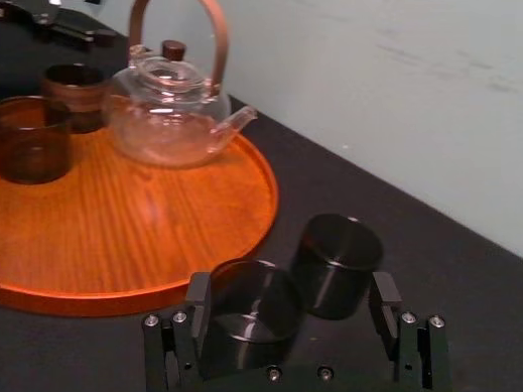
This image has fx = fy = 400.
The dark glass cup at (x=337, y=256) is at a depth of 14.1 inches.
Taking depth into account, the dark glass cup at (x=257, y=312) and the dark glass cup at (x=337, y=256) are 3.8 inches apart.
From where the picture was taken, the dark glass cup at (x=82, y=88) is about 16.5 inches away.
